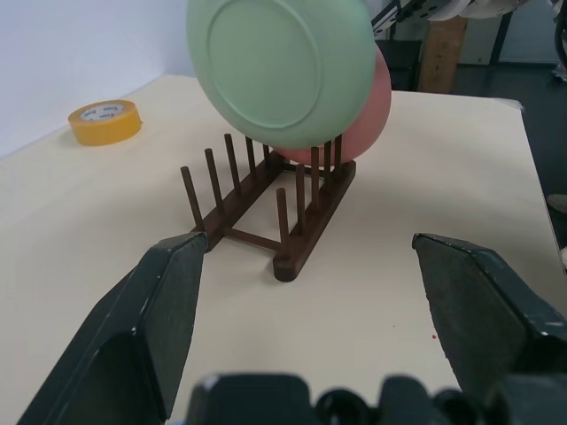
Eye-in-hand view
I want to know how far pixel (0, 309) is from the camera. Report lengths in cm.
29.1
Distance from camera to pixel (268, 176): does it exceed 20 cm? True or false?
True
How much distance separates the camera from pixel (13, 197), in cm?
43.0
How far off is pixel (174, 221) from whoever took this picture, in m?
0.371
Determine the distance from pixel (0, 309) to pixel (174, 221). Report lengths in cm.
16.4
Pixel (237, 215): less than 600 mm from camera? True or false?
True
